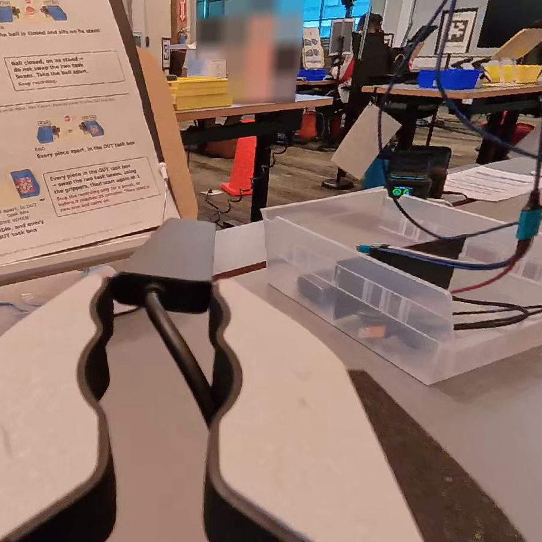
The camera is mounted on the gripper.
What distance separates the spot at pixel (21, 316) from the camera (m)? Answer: 0.53
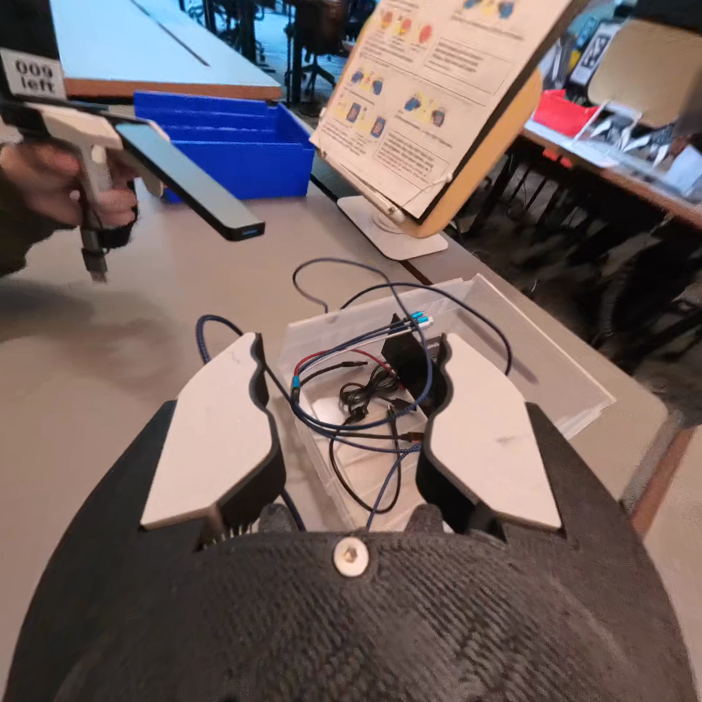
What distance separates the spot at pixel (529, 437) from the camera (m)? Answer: 0.08
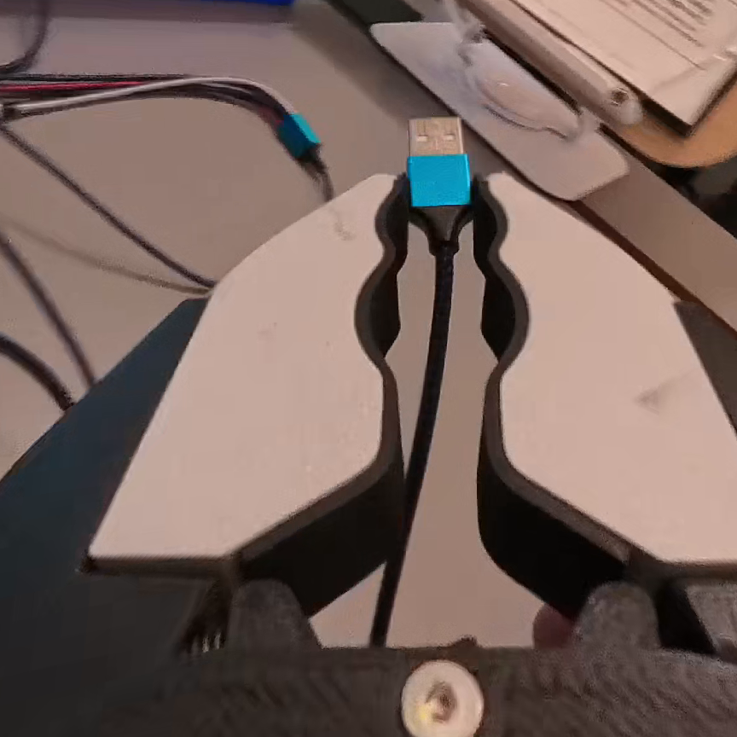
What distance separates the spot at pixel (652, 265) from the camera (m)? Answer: 0.50
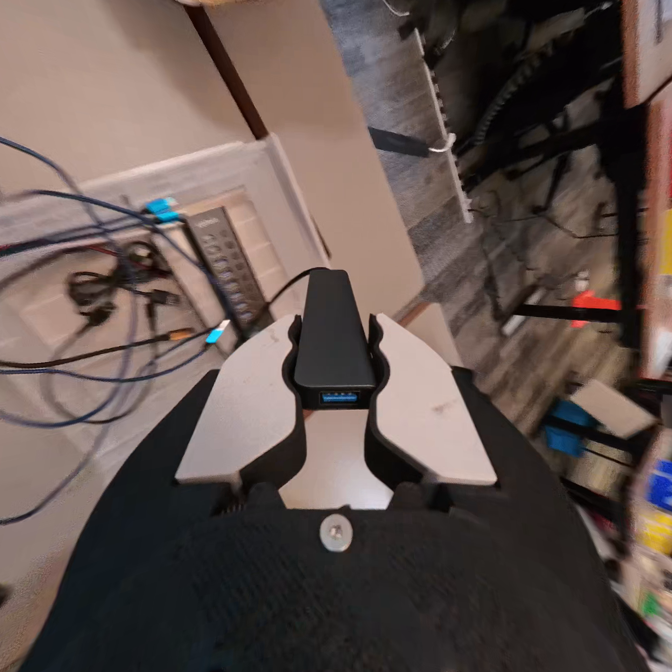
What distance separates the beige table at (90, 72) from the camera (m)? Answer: 0.27
